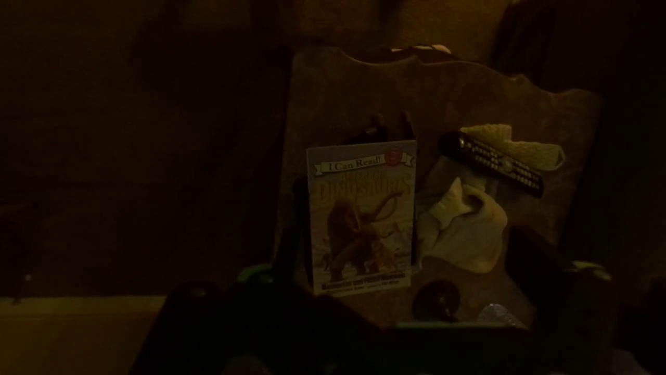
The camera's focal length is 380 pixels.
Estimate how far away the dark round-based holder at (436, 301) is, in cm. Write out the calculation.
Real size ≈ 9.1 cm
Opposite edges: (412, 300), (460, 300)
Size in the image = 460 - 412 = 48 px
Distance from the camera = focal length × real size / size in the image = 380 × 9.1 / 48 = 72.0 cm
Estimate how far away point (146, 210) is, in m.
1.06
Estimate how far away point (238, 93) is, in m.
1.01
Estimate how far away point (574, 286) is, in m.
0.11
